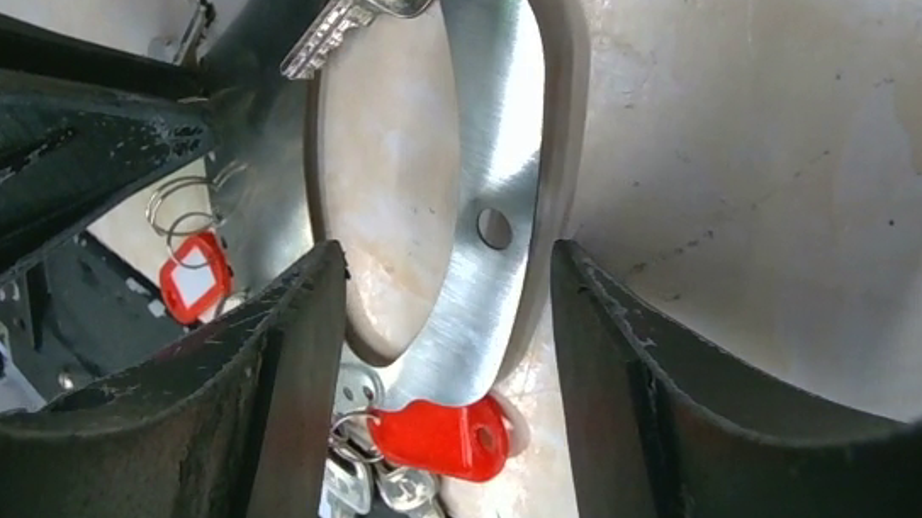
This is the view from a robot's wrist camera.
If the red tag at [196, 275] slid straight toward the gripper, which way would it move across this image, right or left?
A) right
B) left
A)
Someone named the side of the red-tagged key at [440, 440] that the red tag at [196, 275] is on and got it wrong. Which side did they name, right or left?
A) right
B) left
A)
